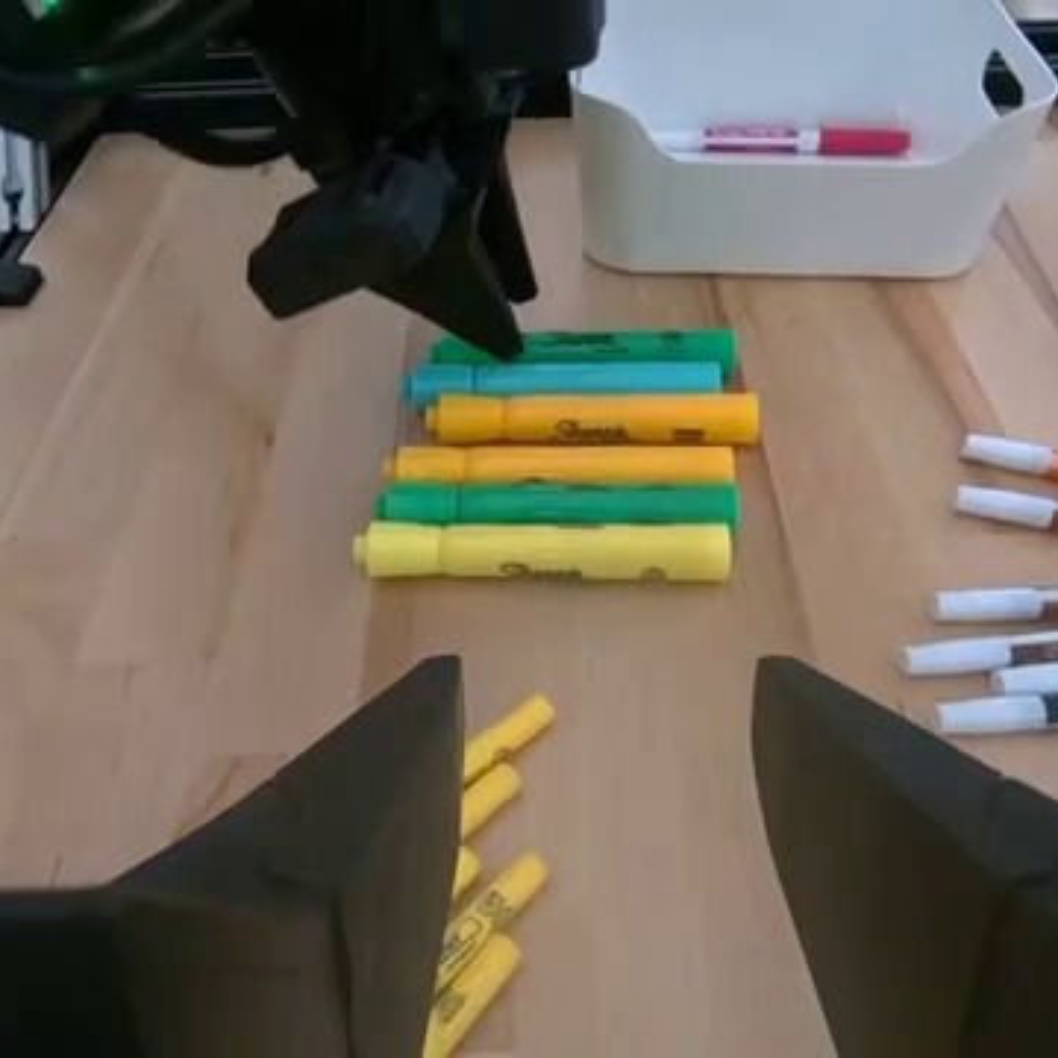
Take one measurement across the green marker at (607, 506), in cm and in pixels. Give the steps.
True size ≈ 11.9 cm
Opposite edges: (377, 506), (739, 506)
Size in the image = 739 - 377 = 362 px
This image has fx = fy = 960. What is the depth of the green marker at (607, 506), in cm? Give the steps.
Depth = focal length * true size / size in the image = 960 * 11.9 / 362 = 31.6 cm
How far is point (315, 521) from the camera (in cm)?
33.4
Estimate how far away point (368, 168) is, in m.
0.267
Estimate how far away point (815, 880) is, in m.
0.088
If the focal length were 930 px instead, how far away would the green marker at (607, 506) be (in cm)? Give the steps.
Depth = focal length * true size / size in the image = 930 * 11.9 / 362 = 30.6 cm
